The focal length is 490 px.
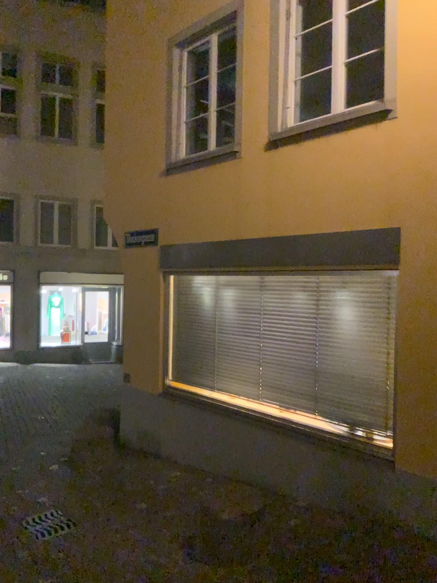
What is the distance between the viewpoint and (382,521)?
148 inches

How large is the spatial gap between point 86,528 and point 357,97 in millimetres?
4230

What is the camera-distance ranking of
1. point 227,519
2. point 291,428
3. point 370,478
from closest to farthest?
point 227,519
point 370,478
point 291,428

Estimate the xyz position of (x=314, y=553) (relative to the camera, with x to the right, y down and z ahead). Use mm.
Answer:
(679, 1885, 3426)

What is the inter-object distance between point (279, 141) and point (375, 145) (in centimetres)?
102

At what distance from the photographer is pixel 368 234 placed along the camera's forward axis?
12.8 ft

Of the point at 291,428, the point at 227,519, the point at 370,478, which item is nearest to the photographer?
the point at 227,519

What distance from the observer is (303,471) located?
4.38 meters

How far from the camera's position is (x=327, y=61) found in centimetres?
447

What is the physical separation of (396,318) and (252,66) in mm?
2911

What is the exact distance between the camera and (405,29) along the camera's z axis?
12.0ft

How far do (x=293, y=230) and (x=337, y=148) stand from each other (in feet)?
2.65

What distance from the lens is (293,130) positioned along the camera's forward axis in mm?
4469

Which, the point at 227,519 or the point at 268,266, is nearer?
the point at 227,519

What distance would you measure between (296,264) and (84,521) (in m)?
2.89

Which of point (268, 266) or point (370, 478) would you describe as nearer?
point (370, 478)

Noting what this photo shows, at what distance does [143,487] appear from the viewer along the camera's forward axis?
4.80 metres

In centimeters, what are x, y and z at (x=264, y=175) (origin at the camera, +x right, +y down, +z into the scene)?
(45, -107, 475)

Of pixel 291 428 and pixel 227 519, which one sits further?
pixel 291 428

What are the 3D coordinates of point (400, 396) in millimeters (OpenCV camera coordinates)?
(1392, 845, 3707)

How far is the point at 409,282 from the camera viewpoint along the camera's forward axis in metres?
3.66

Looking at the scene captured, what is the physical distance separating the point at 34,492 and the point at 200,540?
77.3 inches

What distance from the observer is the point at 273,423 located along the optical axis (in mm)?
4727
